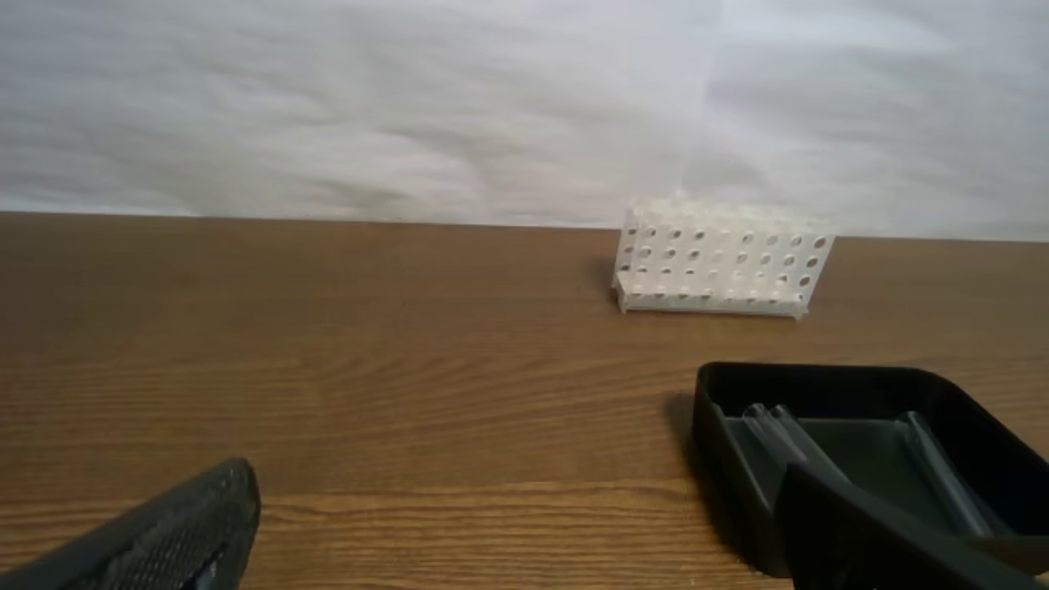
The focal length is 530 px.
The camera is 25.3 cm above the table.
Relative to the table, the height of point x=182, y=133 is 9.2 cm.
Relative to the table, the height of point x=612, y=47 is 20.3 cm.
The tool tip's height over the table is 17.3 cm.
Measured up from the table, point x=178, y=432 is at 0.0 cm.
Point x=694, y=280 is 3.1 cm above the table.
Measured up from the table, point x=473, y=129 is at 11.1 cm.
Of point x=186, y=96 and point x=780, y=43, point x=780, y=43 is higher.
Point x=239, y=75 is 15.2 cm above the table.
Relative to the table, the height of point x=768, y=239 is 7.5 cm.
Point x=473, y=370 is 0.0 cm above the table.
